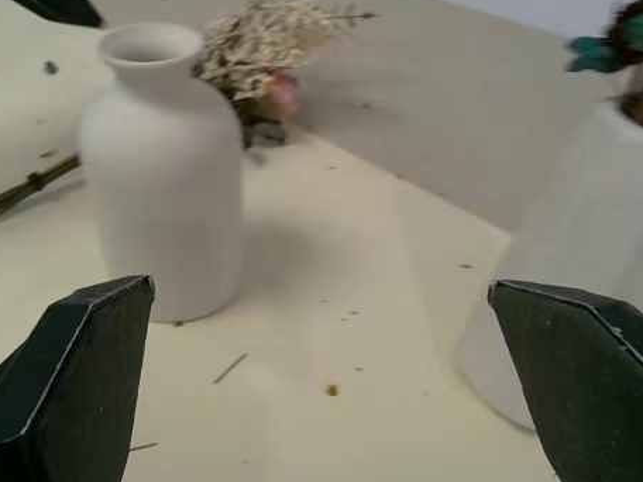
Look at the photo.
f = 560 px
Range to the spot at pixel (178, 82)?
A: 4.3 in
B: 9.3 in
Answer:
B
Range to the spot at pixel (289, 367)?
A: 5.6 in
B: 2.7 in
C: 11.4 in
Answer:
C
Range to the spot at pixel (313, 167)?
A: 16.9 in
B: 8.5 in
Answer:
A
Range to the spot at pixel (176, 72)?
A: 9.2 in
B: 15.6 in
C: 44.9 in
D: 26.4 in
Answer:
A
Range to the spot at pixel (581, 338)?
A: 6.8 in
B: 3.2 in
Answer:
B
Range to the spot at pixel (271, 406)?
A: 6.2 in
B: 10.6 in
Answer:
B
